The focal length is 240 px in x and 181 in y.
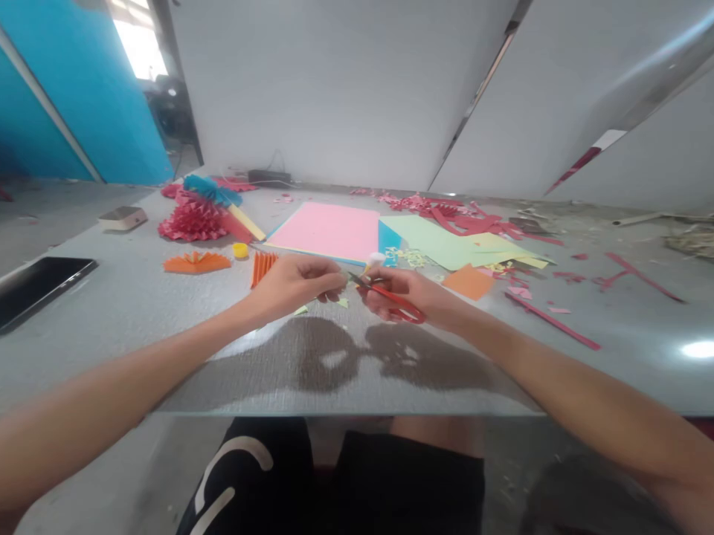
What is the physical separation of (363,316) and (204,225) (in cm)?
38.5

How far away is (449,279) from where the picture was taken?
18.58 inches

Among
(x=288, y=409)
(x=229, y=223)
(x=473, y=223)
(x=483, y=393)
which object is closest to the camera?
(x=288, y=409)

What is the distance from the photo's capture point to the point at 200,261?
1.198ft

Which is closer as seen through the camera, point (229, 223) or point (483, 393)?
point (483, 393)

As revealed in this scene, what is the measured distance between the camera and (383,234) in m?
0.594

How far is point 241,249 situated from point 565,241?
0.858 m

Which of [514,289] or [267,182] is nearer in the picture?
[514,289]

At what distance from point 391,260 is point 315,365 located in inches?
11.82

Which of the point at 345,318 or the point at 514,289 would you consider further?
the point at 514,289

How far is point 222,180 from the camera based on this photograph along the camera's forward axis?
73.0cm

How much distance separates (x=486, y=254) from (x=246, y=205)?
60.8cm

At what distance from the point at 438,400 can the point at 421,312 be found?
5.14 inches

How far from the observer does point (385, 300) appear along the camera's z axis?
0.245 metres

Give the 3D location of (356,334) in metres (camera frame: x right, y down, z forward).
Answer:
(-0.002, 0.119, 0.318)

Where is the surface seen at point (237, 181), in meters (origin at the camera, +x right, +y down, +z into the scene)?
(-0.408, -0.393, 0.761)

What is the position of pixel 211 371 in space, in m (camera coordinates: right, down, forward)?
(-0.157, 0.150, 0.237)

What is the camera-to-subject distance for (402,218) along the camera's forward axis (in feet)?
2.296

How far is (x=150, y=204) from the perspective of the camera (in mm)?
537

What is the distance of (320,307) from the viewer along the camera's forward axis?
0.344m

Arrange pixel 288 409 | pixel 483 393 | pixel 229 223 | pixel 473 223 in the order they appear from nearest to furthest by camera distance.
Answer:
pixel 288 409 → pixel 483 393 → pixel 229 223 → pixel 473 223

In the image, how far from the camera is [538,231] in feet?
2.557

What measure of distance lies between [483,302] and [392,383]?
0.833 ft
